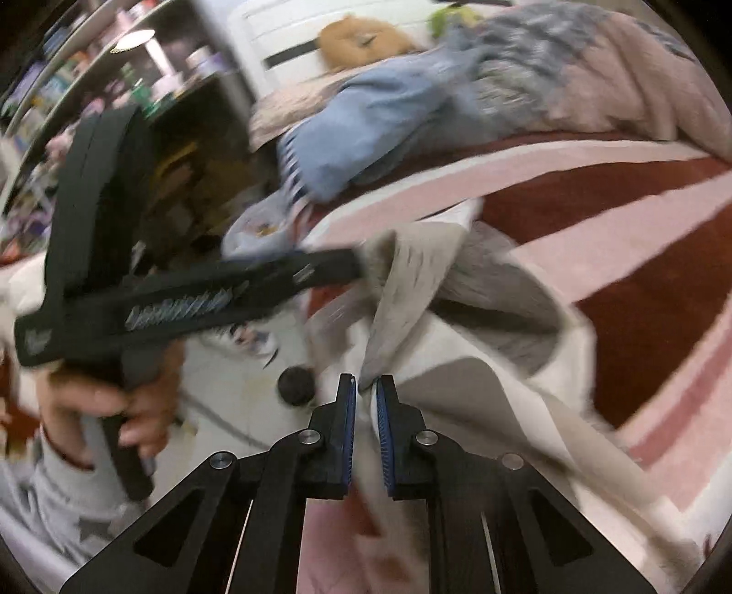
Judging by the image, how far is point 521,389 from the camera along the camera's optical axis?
0.092m

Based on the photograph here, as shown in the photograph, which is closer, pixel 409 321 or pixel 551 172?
pixel 409 321

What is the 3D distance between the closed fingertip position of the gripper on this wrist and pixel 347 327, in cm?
6.0

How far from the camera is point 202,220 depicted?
104.8 cm

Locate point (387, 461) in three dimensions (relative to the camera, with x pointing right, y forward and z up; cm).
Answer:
(0.9, 7.5, -4.5)

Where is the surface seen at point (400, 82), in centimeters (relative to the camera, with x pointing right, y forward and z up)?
(4.4, 22.1, 23.9)

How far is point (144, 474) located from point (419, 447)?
0.154 metres

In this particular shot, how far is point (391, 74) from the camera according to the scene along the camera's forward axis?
0.763 feet

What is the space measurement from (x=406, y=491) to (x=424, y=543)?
72 millimetres

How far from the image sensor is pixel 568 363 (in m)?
0.106

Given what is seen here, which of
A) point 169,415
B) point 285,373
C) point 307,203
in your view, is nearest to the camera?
point 169,415

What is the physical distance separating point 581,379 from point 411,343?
0.288ft

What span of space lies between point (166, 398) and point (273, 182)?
3.005 feet

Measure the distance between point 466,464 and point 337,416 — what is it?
4.5 centimetres

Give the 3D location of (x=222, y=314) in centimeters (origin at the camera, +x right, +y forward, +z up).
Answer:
(-4.4, 8.3, -0.1)

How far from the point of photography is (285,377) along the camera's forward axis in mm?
532

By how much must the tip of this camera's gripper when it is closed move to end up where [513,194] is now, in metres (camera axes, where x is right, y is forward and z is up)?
(0.134, 0.075, 0.139)

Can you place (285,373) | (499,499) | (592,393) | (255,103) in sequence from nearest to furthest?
(499,499) < (592,393) < (285,373) < (255,103)

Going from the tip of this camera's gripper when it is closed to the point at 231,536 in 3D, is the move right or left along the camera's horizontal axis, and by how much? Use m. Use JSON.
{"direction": "left", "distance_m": 0.034}

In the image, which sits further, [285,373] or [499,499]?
[285,373]

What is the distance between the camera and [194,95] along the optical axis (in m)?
0.523

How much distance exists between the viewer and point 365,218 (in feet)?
0.833

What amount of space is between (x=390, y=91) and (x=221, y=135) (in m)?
0.876

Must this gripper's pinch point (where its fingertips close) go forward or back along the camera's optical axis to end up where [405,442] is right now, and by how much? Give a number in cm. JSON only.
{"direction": "back", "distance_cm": 5.2}

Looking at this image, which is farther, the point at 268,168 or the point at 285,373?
the point at 268,168

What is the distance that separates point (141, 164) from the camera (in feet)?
0.342

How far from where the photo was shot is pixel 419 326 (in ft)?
0.403
